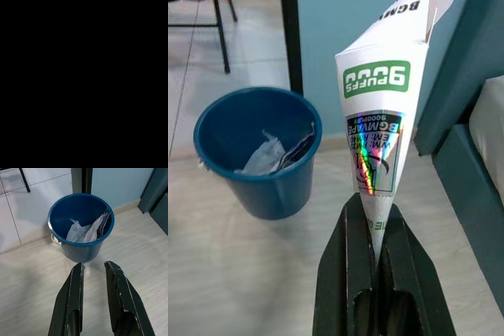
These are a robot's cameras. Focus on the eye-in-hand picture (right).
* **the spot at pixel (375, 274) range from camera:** 69 mm
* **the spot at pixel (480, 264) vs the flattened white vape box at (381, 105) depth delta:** 735 mm
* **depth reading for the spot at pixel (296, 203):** 823 mm
